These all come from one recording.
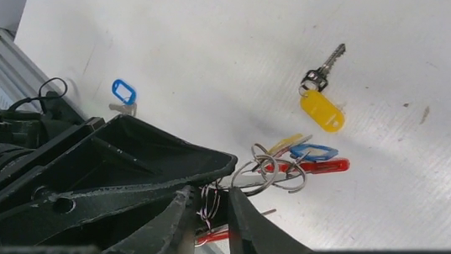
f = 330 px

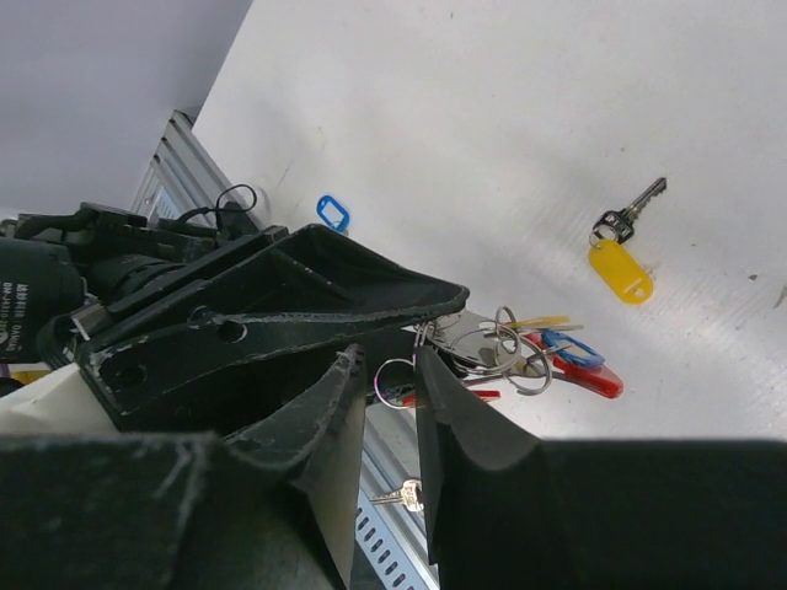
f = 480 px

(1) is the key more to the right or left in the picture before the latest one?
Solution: right
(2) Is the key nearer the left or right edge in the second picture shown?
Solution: right
